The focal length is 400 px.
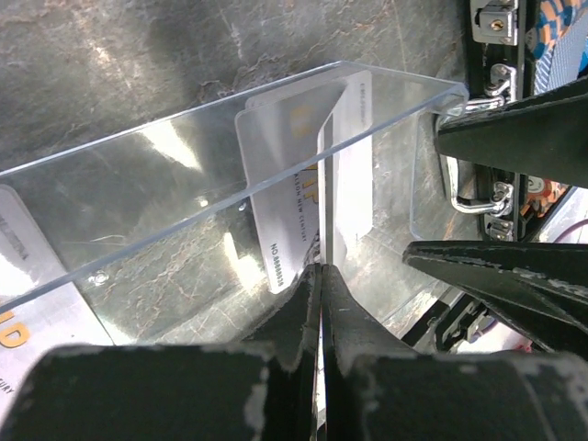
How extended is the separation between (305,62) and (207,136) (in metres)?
0.052

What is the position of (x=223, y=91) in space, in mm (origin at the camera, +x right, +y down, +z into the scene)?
(-26, -48, 150)

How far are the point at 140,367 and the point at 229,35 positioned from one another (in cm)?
13.4

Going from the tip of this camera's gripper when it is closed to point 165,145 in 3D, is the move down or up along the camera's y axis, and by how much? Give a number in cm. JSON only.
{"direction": "up", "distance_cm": 4.6}

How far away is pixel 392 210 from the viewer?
25.5 cm

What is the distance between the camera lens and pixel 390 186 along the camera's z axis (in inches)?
9.53

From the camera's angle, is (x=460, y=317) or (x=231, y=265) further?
(x=460, y=317)

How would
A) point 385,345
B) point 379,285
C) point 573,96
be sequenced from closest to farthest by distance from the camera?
point 385,345 < point 573,96 < point 379,285

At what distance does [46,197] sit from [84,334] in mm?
57

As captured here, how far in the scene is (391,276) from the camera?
0.292 m

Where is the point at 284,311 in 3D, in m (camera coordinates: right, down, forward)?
(-0.002, 0.022, 0.097)

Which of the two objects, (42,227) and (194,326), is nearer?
(42,227)

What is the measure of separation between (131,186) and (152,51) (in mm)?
46

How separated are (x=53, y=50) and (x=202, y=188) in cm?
6.5

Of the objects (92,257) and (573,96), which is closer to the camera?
(573,96)

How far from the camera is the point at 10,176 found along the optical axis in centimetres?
12.1

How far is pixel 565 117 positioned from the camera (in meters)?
0.118

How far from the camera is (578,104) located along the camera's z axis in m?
0.113

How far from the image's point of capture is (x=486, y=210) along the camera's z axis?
0.937ft

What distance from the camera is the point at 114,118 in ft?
0.431

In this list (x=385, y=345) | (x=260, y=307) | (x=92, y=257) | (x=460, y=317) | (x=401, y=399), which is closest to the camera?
(x=401, y=399)

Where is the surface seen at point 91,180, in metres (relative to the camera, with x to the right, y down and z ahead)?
(-0.066, -0.013, 0.135)

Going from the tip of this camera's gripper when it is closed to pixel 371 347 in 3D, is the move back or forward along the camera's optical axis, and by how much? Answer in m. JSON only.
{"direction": "back", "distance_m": 0.075}

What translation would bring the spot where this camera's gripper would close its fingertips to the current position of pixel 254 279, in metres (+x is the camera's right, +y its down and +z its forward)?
(-0.030, 0.011, 0.053)

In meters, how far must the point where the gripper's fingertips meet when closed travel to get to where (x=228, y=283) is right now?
0.061

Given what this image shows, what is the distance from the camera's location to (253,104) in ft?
0.505

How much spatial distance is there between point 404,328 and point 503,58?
23.3 cm
